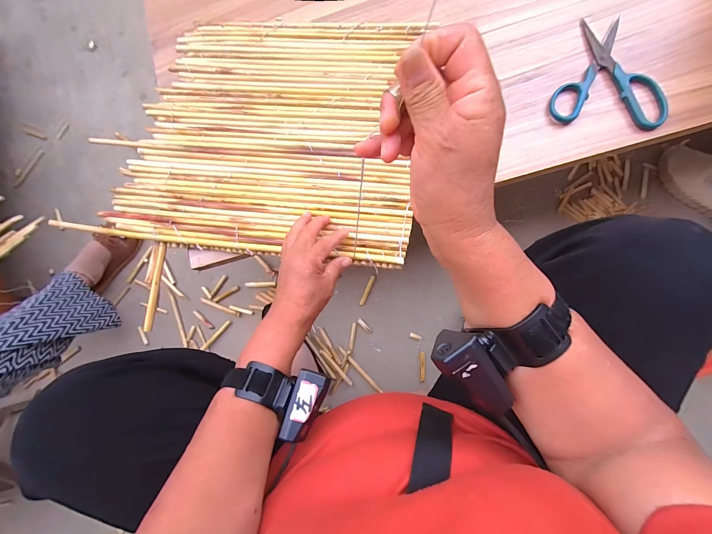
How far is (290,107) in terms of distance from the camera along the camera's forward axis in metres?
0.459

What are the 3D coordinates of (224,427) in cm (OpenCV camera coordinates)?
(-12.1, 14.9, 28.1)

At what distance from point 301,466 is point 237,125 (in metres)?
0.466

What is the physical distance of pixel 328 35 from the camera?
0.461 meters

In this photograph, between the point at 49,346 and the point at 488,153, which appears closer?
the point at 488,153

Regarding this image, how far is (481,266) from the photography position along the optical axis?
20.1 centimetres

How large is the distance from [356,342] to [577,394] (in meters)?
0.520

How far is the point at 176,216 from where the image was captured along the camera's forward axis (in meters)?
0.457

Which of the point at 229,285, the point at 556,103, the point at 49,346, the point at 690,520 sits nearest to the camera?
the point at 690,520

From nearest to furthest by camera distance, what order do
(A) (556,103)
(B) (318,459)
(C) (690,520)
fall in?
(C) (690,520)
(B) (318,459)
(A) (556,103)

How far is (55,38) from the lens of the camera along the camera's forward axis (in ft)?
2.821

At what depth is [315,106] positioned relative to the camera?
0.455 meters

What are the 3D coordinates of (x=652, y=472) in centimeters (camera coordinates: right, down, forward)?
(18.3, 12.7, 18.6)

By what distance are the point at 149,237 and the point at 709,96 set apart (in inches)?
32.05

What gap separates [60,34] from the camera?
860mm

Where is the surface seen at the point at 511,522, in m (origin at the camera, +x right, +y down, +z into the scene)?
(0.091, 0.149, 0.177)

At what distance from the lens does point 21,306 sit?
1.802 ft

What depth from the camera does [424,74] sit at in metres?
0.170

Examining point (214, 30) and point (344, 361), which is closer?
point (214, 30)

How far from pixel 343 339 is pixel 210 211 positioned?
0.401 m

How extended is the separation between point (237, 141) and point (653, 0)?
0.627 meters

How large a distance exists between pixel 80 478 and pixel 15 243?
0.540 m

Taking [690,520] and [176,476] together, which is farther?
[176,476]
